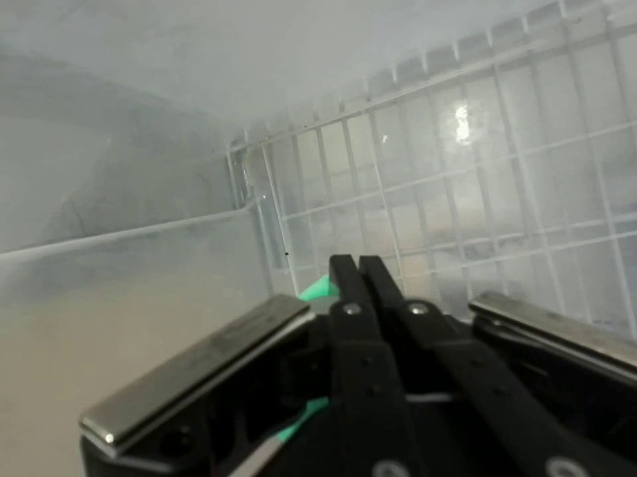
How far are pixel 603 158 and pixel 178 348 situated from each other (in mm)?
267

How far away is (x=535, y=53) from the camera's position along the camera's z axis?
299 millimetres

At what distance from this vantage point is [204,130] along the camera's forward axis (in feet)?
1.14

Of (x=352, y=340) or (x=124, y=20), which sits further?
(x=124, y=20)

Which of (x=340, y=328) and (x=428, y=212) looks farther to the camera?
(x=428, y=212)

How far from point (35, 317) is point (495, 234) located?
0.26 meters

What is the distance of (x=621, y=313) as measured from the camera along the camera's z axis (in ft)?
0.96

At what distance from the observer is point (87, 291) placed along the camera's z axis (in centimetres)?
23.6

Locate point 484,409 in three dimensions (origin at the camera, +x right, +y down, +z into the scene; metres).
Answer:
(0.029, 0.030, 0.089)

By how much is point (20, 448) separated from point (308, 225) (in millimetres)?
231

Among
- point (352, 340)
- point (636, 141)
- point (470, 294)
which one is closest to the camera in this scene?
point (352, 340)

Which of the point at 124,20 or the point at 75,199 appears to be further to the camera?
the point at 75,199

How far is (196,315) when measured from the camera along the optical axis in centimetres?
30.2

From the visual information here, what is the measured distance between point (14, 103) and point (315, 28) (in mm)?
155

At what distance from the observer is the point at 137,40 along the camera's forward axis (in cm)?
22.8

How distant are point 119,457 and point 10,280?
0.16m

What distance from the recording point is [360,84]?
33.9 cm

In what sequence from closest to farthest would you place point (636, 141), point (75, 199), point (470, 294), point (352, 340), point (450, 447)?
point (450, 447), point (352, 340), point (75, 199), point (636, 141), point (470, 294)

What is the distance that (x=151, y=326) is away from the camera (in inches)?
10.55

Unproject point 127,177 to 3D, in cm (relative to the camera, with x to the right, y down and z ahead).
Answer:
(-11.2, -3.6, 27.7)

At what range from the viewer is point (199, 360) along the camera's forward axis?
0.347 ft

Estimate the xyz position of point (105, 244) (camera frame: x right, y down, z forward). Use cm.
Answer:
(-11.5, 0.3, 25.4)

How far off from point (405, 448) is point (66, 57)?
233 mm
